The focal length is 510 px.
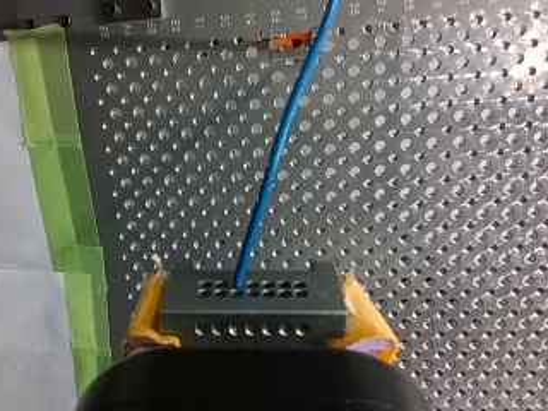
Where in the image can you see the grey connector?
(254, 307)

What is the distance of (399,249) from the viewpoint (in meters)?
0.448

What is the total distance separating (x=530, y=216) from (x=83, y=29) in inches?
15.54

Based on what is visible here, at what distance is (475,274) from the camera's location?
1.476 ft

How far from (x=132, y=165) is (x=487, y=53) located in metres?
0.298

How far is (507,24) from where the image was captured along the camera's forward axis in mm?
397

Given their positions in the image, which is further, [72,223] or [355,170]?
[72,223]

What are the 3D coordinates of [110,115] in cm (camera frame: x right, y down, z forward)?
(-14.0, -7.7, 43.6)

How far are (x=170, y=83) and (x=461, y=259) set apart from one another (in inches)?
11.26

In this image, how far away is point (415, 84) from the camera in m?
0.412

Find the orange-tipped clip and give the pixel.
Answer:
[286, 38]

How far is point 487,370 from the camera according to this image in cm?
47.3

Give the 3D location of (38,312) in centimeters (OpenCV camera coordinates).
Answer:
(-23.2, 10.6, 49.6)

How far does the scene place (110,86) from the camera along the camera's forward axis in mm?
430

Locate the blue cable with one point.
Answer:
[274,163]

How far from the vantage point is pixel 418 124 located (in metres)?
0.420

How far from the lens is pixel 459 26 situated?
39.9cm

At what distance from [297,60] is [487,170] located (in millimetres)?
175

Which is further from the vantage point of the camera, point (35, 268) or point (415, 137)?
point (35, 268)

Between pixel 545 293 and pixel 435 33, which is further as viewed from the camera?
pixel 545 293
